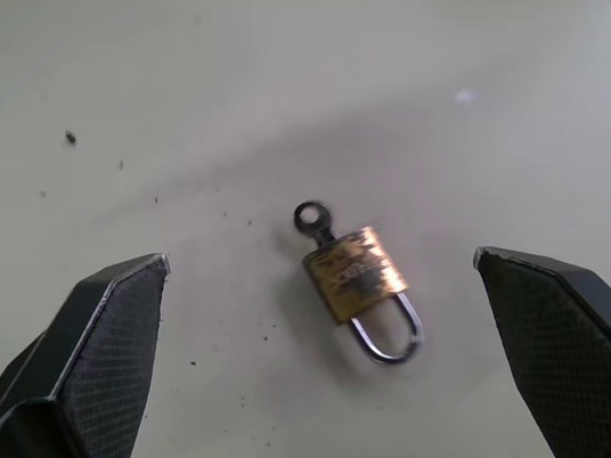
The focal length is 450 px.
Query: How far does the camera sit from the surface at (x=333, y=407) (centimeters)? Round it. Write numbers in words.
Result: twelve centimetres
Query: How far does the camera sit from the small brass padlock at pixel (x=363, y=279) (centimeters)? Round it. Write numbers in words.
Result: thirteen centimetres
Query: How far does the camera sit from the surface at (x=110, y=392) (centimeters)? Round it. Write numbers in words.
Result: seven centimetres
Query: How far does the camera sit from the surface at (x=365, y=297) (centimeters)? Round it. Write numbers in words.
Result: thirteen centimetres
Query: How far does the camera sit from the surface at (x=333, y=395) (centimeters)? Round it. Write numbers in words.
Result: twelve centimetres
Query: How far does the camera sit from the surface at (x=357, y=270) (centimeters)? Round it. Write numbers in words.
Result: thirteen centimetres
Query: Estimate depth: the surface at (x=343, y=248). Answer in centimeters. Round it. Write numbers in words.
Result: thirteen centimetres
